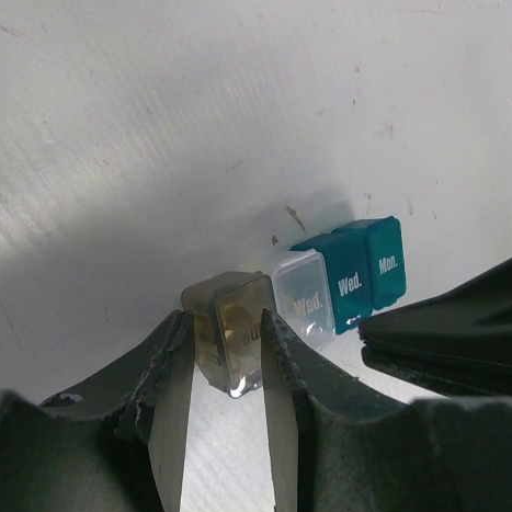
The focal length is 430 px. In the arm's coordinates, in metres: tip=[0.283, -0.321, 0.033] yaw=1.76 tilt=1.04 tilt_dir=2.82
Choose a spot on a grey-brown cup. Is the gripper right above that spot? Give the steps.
Grey-brown cup: pixel (231, 318)
Spot straight below the gripper: (226, 319)
Error right in the picture ≈ -0.004 m
Error up in the picture ≈ 0.002 m
Picture right, in the arm's axes = (cos(yaw), sin(yaw)) = (cos(1.76), sin(1.76)) = (-0.188, 0.982)
Picture up, in the arm's axes = (-sin(yaw), cos(yaw)) = (-0.982, -0.188)
Move = error right × picture right + error up × picture up = -0.004 × (-0.188, 0.982) + 0.002 × (-0.982, -0.188) = (-0.001, -0.004) m
New position = tip + move = (0.283, -0.321) + (-0.001, -0.004) = (0.282, -0.325) m
Distance to move = √((-0.001)² + (-0.004)²) = 0.004 m
Lined up (within 0.02 m)? 0.004 < 0.02, so yes
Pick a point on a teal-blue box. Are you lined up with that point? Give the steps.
Teal-blue box: pixel (363, 269)
Spot straight below the gripper: (226, 319)
Error right in the picture ≈ 0.068 m
Error up in the picture ≈ 0.016 m
Picture right, in the arm's axes = (cos(yaw), sin(yaw)) = (cos(1.76), sin(1.76)) = (-0.188, 0.982)
Picture up, in the arm's axes = (-sin(yaw), cos(yaw)) = (-0.982, -0.188)
Move = error right × picture right + error up × picture up = 0.068 × (-0.188, 0.982) + 0.016 × (-0.982, -0.188) = (-0.028, 0.064) m
New position = tip + move = (0.283, -0.321) + (-0.028, 0.064) = (0.255, -0.257) m
Distance to move = √((-0.028)² + 0.064²) = 0.070 m
Lined up (within 0.02 m)? 0.070 ≥ 0.02, so no
